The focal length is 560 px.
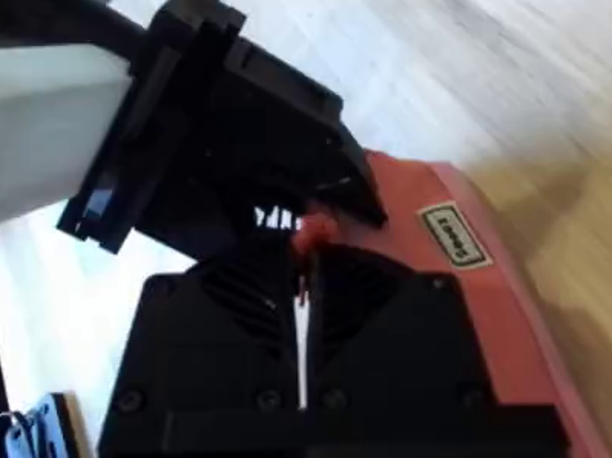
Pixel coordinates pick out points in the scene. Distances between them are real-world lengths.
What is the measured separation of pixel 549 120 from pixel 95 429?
1.263 ft

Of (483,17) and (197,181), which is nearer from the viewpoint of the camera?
(197,181)

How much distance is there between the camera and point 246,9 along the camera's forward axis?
0.440 m

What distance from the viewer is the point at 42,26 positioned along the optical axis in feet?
0.638

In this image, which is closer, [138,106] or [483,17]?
[138,106]

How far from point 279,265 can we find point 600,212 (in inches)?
7.44

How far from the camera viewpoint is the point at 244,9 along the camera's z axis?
0.441m

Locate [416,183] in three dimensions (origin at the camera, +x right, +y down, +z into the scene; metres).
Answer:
(0.055, -0.023, 0.279)

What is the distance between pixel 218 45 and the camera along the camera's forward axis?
19.1 centimetres

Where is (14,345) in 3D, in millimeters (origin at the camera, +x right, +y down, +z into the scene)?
(-268, 107, 517)

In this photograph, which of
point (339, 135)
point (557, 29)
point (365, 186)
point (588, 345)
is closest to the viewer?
point (339, 135)

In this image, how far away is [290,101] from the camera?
0.202 m

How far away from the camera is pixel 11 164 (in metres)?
0.163

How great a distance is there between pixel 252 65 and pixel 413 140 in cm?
15.7

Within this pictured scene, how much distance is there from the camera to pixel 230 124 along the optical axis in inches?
8.06

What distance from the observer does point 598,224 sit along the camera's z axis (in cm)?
27.5

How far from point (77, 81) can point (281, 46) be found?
0.267m

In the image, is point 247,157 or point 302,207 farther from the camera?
point 302,207

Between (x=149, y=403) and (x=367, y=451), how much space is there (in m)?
0.043

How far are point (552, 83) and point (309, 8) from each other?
18.7 cm

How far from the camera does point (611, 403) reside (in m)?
0.258

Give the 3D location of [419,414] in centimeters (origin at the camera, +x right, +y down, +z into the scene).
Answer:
(2.1, 3.5, 10.8)

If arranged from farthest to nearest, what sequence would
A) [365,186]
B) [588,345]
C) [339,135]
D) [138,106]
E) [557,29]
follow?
[557,29] > [588,345] > [365,186] > [339,135] > [138,106]
